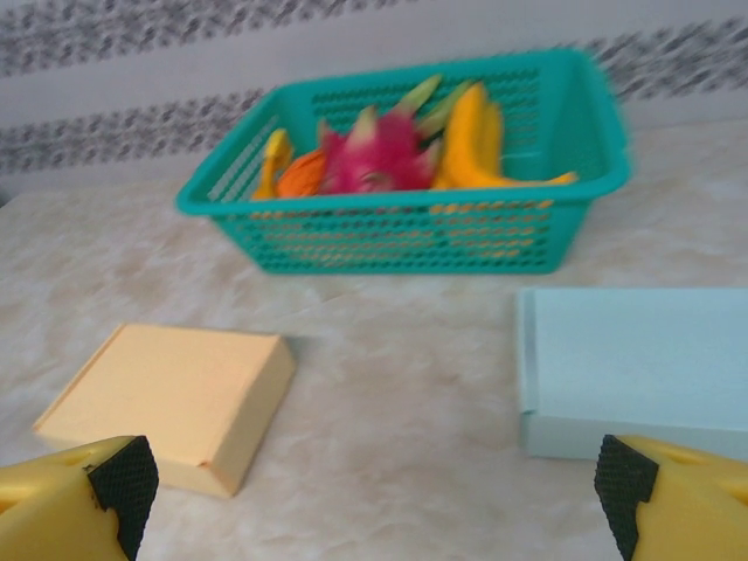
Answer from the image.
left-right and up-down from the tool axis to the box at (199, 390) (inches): left: 5, down: 5
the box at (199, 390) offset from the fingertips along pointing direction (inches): 7
